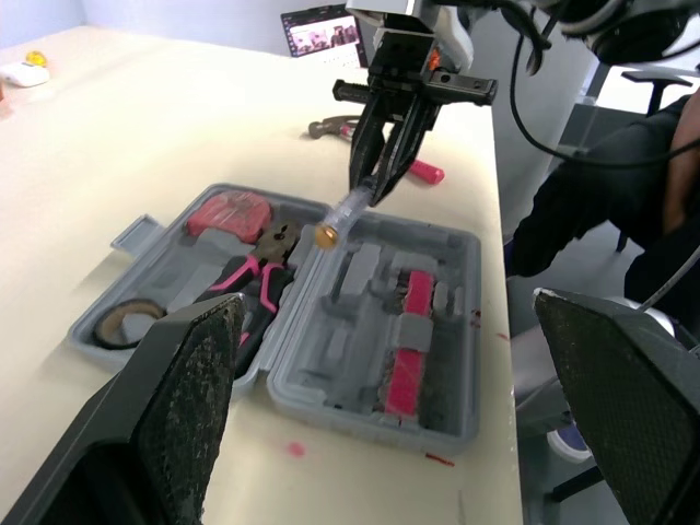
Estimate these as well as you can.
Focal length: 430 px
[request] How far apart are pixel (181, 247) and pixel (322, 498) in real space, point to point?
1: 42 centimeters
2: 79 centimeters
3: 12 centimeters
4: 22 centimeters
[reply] 4
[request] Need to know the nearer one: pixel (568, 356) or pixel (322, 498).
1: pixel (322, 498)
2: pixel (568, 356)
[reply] 2
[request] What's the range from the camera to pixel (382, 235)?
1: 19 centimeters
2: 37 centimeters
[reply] 2
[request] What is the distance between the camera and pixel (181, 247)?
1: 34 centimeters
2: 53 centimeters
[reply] 1
